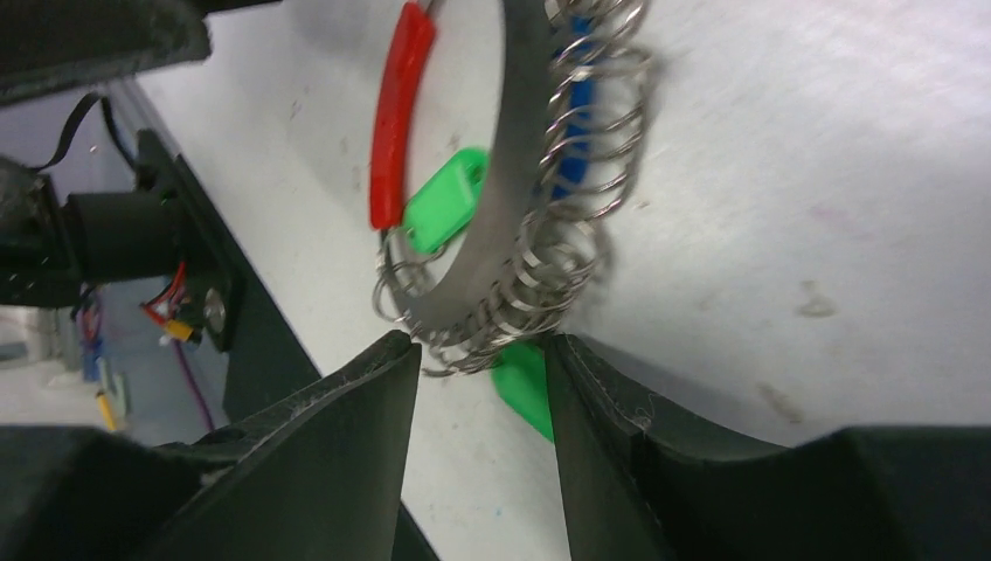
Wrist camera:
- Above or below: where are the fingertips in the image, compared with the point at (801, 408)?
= above
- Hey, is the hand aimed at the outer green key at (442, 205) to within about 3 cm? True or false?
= true
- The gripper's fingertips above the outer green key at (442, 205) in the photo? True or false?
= false
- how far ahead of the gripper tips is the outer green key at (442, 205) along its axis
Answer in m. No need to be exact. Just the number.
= 0.05
